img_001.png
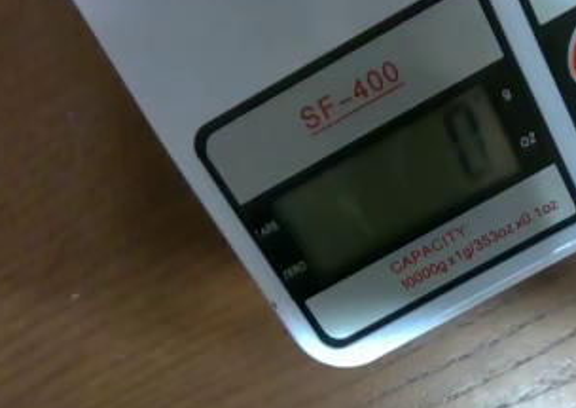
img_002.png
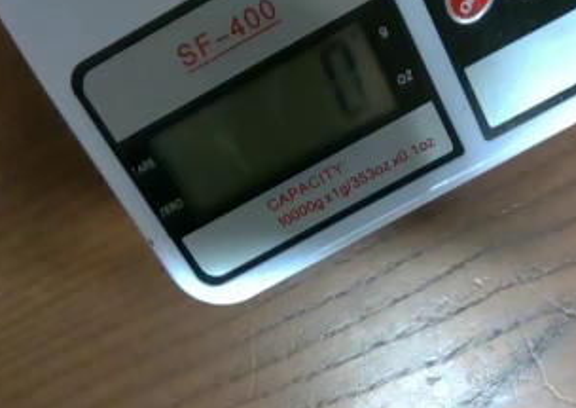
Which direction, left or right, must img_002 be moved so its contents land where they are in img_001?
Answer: Right.
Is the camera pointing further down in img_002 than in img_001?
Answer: Yes.
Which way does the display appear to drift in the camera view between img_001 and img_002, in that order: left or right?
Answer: Left.
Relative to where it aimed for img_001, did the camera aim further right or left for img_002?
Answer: Right.
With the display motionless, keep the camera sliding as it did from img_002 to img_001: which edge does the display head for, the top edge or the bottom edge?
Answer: The bottom edge.
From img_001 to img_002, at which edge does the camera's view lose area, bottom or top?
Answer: Top.
